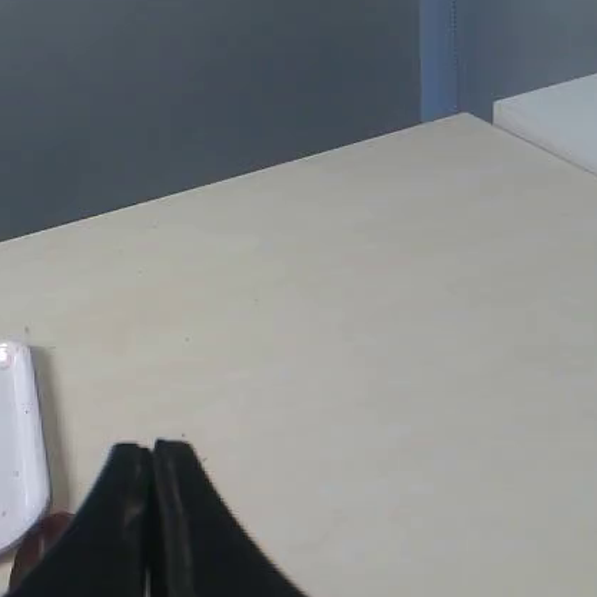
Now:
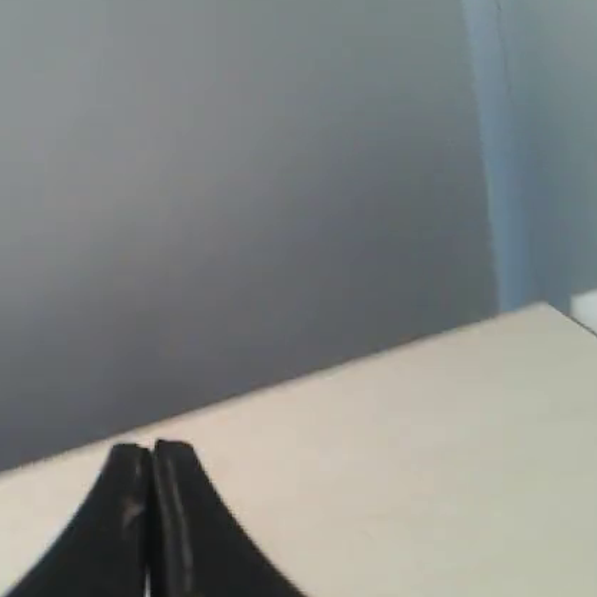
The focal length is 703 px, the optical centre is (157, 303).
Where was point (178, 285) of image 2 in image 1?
[82, 95]
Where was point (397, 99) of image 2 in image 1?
out of view
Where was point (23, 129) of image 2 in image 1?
out of view
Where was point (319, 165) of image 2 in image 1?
out of view
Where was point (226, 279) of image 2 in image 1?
[136, 95]
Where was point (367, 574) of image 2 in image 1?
[238, 322]
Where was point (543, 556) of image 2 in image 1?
[425, 300]
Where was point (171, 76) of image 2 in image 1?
out of view
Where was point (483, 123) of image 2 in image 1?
out of view
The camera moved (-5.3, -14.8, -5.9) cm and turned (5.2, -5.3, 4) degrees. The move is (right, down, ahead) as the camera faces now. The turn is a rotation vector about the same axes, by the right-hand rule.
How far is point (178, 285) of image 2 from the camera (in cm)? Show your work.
In image 1: (82, 95)
Lens distortion: small
With the camera's turn undone = (82, 95) rotated by (-5.2, 5.3, -4) degrees = (137, 167)
Shift in y = 167 - 285 = -118 px
Pixels from centre = 167 - 303 = -136 px
Depth = (focal length × move down - pixels from centre × move ahead) / shift = (703 × (-14.8) - (-136) × (-5.9)) / (-118) = (-10404.4 - 802.4) / (-118) = -11206.8 / (-118) = 95.0 cm
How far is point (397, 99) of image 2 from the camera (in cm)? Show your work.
In image 1: out of view, so can't triangulate
Depth ≈ 90.0 cm
